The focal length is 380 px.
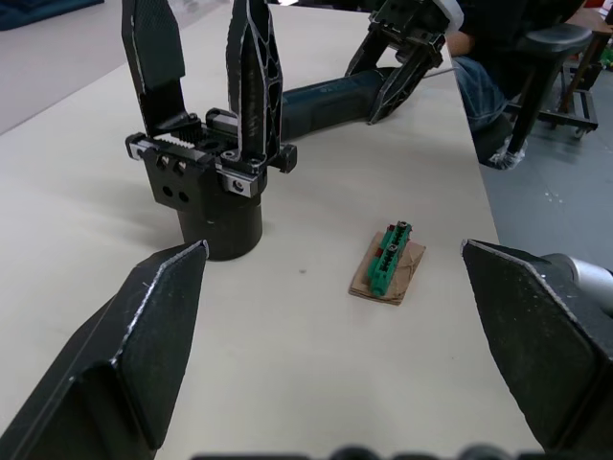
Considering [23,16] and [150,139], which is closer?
[150,139]

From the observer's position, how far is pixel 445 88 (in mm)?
419

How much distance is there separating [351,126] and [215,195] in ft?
0.641

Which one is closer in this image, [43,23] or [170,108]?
[170,108]

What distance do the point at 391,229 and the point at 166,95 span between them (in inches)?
5.69

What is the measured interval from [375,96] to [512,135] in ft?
2.485

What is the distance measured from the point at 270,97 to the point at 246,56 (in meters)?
0.024

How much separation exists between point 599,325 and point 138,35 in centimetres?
18.8

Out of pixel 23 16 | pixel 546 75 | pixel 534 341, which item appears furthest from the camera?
pixel 546 75

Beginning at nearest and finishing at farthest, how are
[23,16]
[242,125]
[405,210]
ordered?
1. [242,125]
2. [405,210]
3. [23,16]

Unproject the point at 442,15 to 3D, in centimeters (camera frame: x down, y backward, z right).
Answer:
(-17.3, -31.1, 11.3)

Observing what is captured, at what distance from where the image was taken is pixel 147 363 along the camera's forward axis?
0.065m

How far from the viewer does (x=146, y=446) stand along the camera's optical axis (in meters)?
0.068

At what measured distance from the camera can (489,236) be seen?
0.242 meters

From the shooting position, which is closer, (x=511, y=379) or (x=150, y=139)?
(x=511, y=379)

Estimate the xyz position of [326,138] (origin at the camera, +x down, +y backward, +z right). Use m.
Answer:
(-0.075, -0.327, 0.017)

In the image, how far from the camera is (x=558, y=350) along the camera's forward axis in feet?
0.214

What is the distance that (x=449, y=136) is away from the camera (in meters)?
0.338

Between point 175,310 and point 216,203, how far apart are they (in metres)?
0.113

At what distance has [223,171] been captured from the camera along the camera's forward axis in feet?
0.582

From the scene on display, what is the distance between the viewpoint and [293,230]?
24.1 cm

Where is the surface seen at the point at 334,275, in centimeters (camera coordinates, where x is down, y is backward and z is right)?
(2.8, -21.5, 1.6)

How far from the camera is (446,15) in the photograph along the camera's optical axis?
0.309 metres
